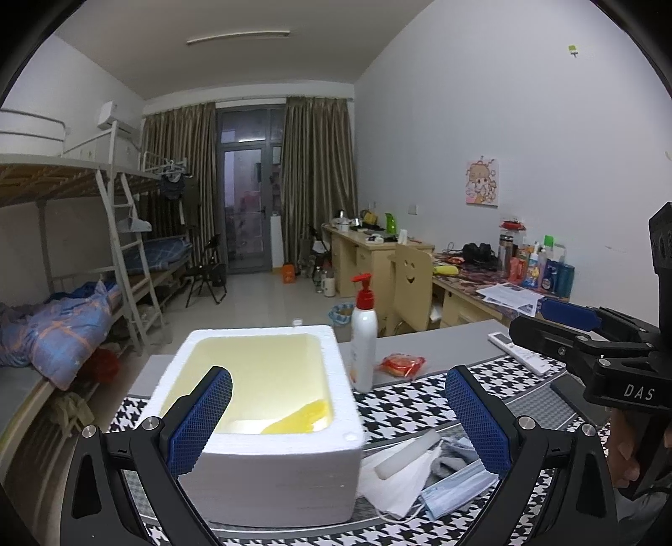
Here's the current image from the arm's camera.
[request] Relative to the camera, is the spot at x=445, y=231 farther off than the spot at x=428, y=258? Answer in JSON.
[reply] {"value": true}
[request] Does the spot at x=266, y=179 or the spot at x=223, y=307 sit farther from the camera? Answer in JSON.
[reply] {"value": "spot at x=266, y=179"}
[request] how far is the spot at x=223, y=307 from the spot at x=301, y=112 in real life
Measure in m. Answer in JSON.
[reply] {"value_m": 2.96}
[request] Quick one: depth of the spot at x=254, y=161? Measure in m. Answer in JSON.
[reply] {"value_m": 3.39}
